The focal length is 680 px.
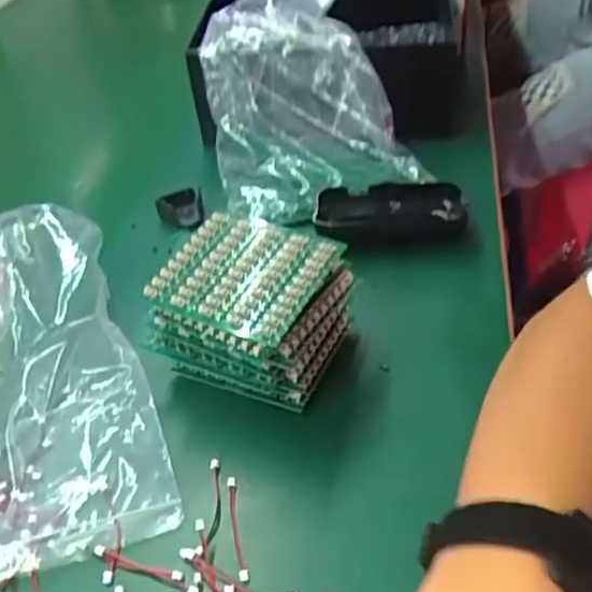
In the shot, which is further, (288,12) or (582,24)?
(582,24)

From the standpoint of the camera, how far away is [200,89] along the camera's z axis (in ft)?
1.92

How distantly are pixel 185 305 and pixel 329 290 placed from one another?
81 mm

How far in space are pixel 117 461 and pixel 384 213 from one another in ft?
0.88

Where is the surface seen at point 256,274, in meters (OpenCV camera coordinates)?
(-0.021, -0.012, 0.373)

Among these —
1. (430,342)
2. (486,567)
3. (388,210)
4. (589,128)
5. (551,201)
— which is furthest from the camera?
(551,201)

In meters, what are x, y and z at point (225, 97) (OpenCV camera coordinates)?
(-0.059, -0.168, 0.586)

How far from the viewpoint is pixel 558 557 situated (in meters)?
0.23

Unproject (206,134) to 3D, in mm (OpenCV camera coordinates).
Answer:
(-80, -145, 625)

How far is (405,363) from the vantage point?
418mm

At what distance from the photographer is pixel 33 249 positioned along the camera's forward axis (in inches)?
16.56

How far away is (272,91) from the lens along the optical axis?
57.2 centimetres

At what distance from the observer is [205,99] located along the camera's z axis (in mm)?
589

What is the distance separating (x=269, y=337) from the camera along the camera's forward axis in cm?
34.0

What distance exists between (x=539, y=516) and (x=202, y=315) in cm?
19.4

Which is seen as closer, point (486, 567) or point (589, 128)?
point (486, 567)

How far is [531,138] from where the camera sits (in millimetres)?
1052

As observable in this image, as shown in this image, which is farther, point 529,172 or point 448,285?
point 529,172

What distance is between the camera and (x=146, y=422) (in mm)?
382

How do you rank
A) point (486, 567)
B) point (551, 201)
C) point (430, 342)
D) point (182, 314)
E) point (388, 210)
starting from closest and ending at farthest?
point (486, 567), point (182, 314), point (430, 342), point (388, 210), point (551, 201)

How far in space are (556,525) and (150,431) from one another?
22.4 centimetres

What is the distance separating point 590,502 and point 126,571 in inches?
8.73

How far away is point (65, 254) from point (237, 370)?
0.482ft
